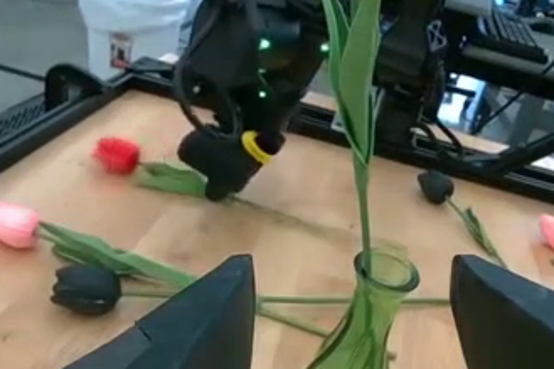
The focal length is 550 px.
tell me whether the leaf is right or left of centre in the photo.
Left

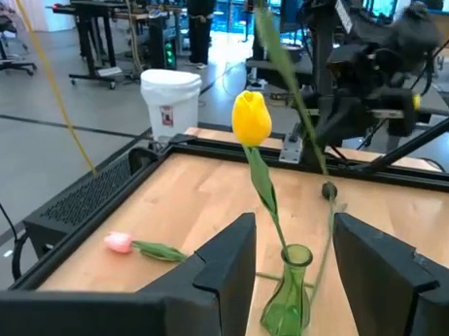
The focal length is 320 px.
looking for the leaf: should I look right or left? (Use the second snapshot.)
Left

